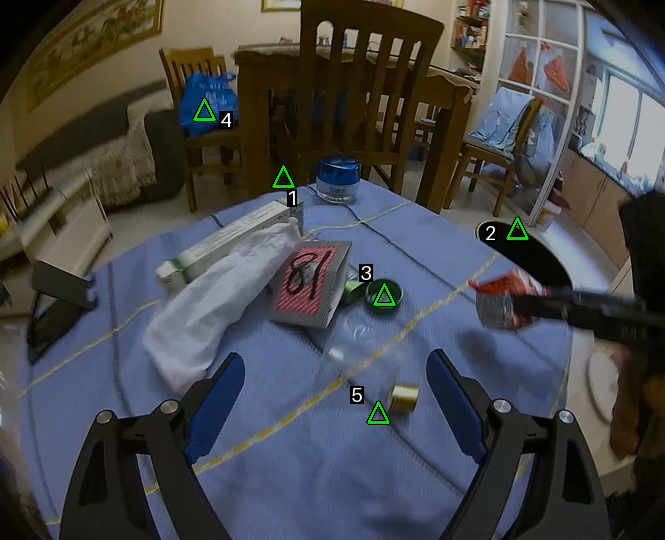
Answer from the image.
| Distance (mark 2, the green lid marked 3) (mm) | 451 |
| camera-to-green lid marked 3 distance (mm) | 235 |
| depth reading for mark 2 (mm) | 459 |
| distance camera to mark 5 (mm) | 163 |
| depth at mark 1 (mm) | 890 |
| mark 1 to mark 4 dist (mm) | 589 |
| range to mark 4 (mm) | 867 |
